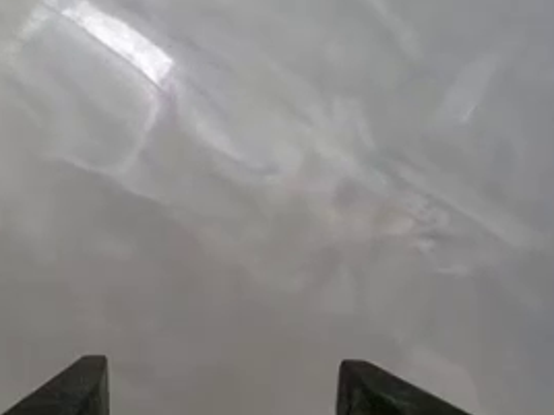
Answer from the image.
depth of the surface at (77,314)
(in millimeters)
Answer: around 139 millimeters
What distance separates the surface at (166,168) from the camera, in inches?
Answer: around 5.7 inches
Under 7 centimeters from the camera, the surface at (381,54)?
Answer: no
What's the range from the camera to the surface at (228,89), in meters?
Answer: around 0.148 meters
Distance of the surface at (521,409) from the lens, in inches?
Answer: around 6.1 inches
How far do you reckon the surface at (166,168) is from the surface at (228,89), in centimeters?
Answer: around 2.1 centimeters
